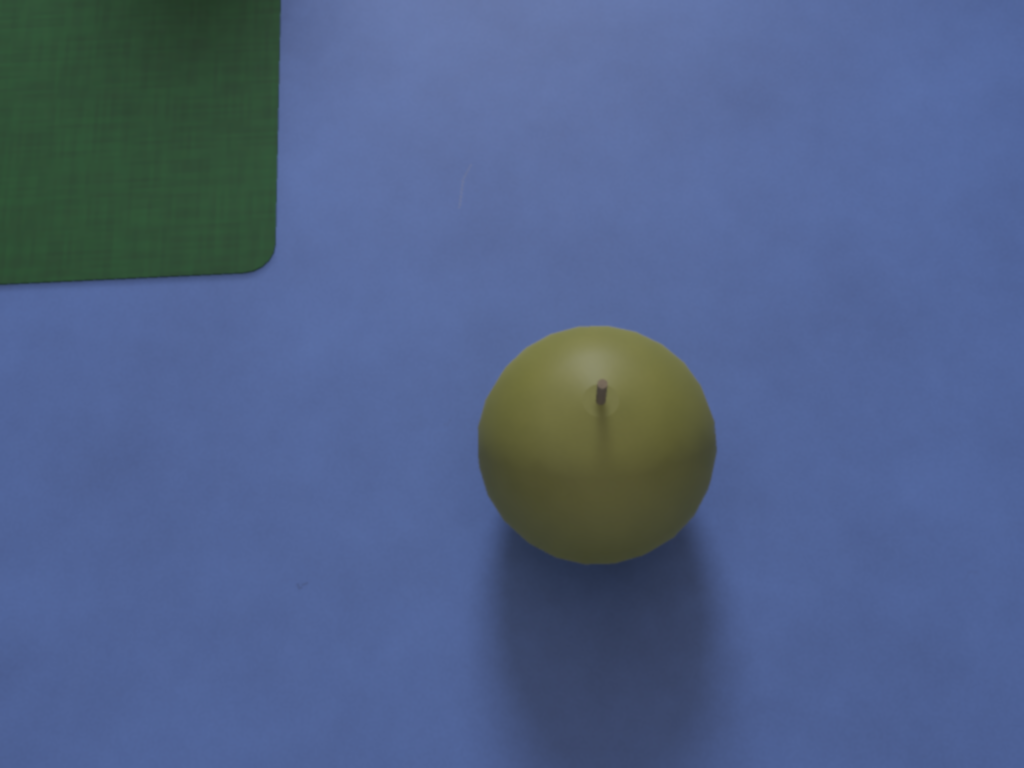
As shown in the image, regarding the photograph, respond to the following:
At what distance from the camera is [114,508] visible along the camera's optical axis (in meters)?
0.426

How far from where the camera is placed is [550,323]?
1.469ft

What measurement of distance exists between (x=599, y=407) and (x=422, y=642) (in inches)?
3.41

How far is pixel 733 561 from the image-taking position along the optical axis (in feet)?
1.368

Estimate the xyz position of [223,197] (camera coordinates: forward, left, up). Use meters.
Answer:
(0.466, 0.089, 0.058)

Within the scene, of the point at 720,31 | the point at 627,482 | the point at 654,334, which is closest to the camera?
the point at 627,482

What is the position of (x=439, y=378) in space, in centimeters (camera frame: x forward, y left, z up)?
(44.1, 2.1, 0.2)

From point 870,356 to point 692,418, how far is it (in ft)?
0.285

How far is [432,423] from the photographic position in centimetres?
43.5

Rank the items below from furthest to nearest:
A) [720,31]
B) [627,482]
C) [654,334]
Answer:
[720,31], [654,334], [627,482]

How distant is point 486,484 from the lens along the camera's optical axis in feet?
1.286

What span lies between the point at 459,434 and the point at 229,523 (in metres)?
0.070

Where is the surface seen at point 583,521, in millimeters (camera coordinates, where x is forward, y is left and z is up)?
(375, -18, -34)

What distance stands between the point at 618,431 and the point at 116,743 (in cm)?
15.7

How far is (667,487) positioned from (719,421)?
0.064 meters

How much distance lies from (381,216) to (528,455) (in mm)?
121

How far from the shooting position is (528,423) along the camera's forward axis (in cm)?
37.6

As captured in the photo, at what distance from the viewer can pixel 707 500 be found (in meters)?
0.424

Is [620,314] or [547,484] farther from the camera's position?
[620,314]

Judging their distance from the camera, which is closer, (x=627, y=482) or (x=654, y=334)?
(x=627, y=482)

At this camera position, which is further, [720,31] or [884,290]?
[720,31]

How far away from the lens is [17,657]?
1.340 feet

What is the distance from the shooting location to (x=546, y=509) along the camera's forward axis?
1.236 ft
